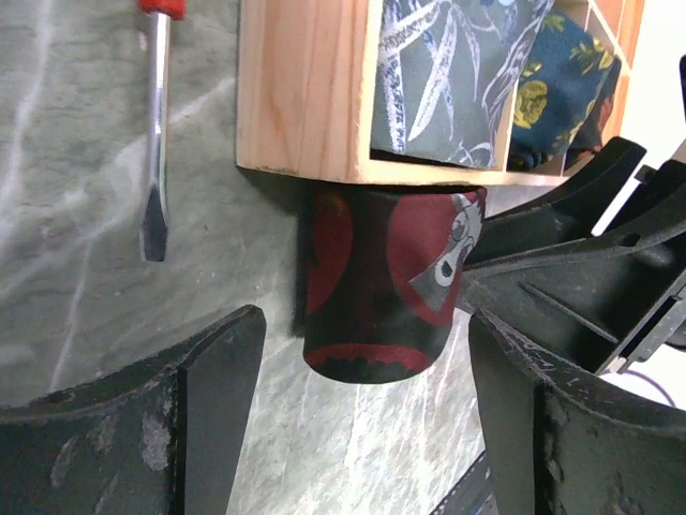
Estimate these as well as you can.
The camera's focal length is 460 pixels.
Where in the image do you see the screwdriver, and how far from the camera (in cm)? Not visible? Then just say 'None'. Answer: [155, 140], 12.4 cm
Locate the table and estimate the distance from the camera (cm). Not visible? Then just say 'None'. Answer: [38, 236], 11.6 cm
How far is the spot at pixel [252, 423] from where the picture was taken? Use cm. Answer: 18.4 cm
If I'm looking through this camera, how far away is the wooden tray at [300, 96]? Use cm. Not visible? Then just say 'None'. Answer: 13.3 cm
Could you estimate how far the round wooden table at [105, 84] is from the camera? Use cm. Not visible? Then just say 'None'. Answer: None
